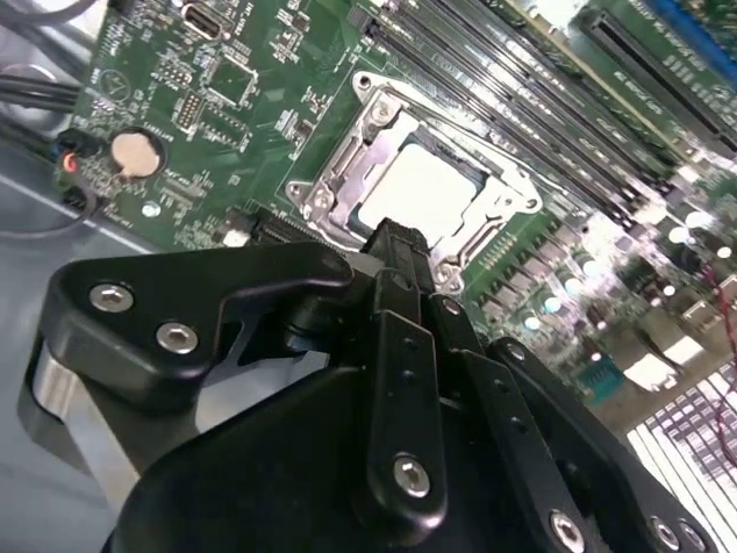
is the motherboard at (194, 92) closer than 0.25 m to the camera
Yes.
What distance separates the spot at (215, 323) from the spot at (484, 454)?
About 0.052 m.
camera to the spot at (484, 454) distance pls
About 0.081 m.
I'd like to know the distance between the motherboard at (194, 92) and the spot at (68, 323).
About 0.152 m.
Is the spot at (548, 534) or the spot at (365, 136) the nearer one?
The spot at (548, 534).
Distance from the spot at (367, 34) to the spot at (365, 136)?
About 0.039 m.
